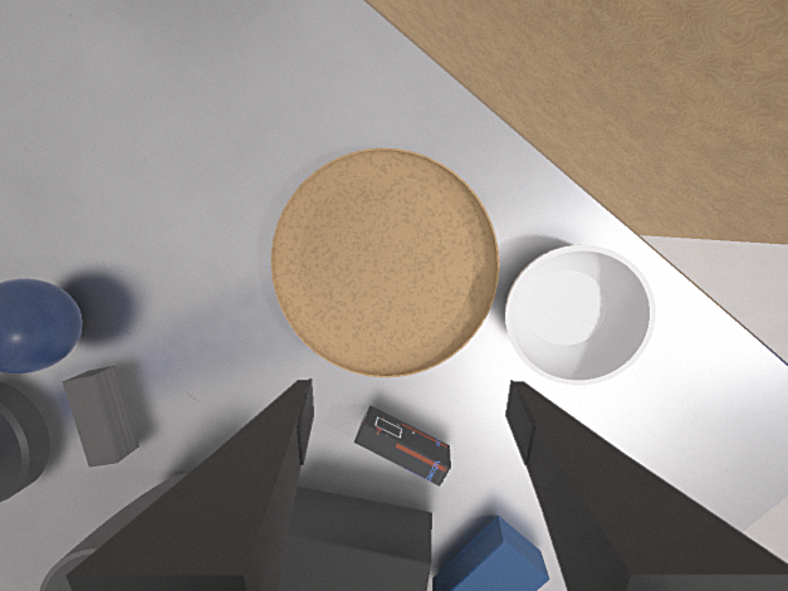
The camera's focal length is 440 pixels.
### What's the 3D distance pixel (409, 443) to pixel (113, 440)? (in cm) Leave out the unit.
20.3

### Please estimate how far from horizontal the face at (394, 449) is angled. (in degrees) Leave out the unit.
1

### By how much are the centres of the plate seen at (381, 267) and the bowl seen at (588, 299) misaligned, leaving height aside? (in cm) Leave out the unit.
11.6

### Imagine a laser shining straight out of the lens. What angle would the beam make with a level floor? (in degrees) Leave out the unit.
79

